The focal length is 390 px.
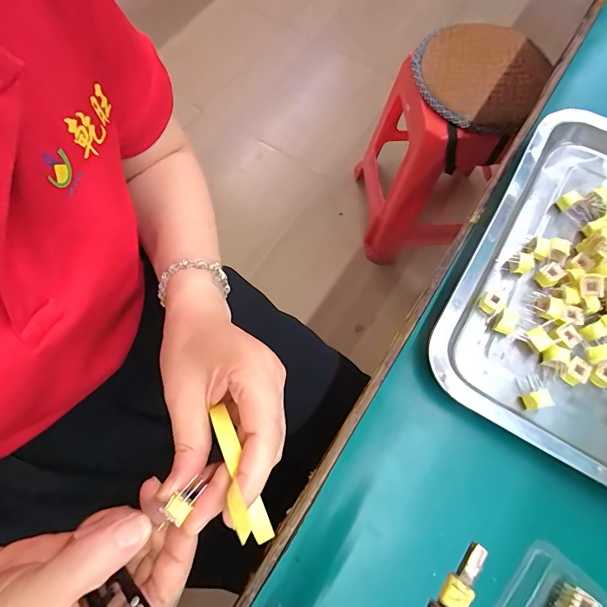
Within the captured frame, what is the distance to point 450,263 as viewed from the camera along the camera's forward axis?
31.6 cm

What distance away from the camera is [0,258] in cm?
18.9

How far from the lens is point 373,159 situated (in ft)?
3.53

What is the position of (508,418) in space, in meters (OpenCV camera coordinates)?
(0.133, 0.075, 0.252)

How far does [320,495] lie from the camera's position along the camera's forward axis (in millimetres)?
260

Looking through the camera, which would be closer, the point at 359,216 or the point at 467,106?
the point at 467,106

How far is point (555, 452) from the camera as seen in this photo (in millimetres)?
245

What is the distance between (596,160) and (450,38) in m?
0.55

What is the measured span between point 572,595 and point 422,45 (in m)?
0.89

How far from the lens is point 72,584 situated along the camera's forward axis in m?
0.17

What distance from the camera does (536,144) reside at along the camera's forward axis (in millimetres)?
327

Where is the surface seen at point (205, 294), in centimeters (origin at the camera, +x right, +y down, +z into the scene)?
(-6.8, -0.6, 26.8)

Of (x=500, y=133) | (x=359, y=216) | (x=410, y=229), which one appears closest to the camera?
(x=500, y=133)

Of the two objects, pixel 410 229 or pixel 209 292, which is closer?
pixel 209 292

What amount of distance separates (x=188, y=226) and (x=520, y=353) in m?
0.27

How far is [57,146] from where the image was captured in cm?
21.3

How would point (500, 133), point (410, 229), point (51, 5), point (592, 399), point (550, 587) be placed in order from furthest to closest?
point (410, 229) → point (500, 133) → point (592, 399) → point (550, 587) → point (51, 5)

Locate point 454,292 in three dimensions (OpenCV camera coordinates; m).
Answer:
(0.110, -0.008, 0.281)

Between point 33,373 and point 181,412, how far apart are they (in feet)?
0.32

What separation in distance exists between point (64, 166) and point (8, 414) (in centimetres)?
14.9

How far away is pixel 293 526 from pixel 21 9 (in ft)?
1.04

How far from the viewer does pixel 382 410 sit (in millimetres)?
272

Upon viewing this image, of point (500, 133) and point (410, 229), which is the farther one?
point (410, 229)
